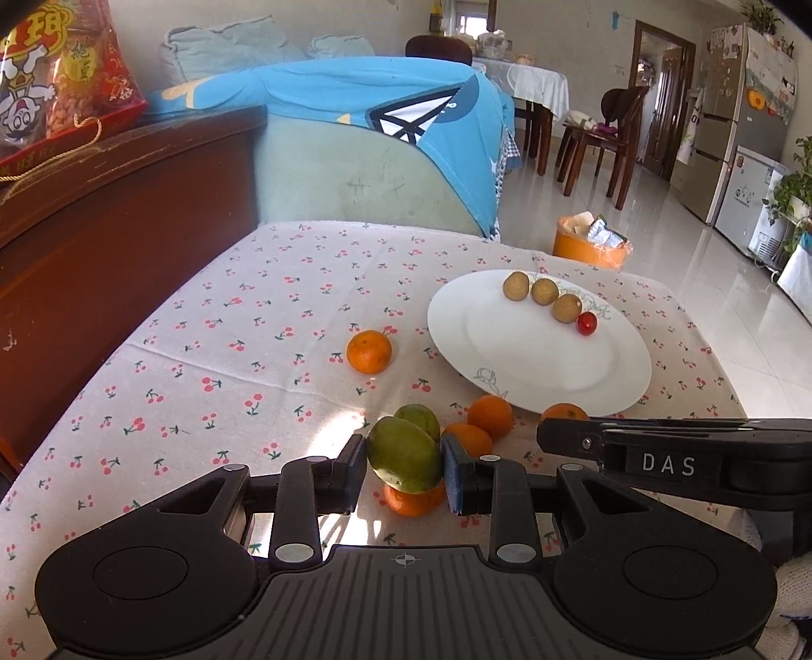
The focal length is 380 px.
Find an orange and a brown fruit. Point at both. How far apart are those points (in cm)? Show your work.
Orange: at (370, 347), depth ≈ 26.8 cm
Brown fruit: at (568, 305), depth ≈ 32.4 cm
Gap in the image plane ≈ 17.7 cm
Depth gap = 32.4 − 26.8 = 5.6 cm
Total distance = √(gap in the image plane² + depth gap²) = √(17.7² + 5.6²) = 18.6 cm
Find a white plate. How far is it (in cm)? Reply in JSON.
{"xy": [511, 349], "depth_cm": 30.4}
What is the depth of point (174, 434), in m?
0.216
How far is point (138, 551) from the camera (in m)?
0.051
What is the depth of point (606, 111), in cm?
221.0
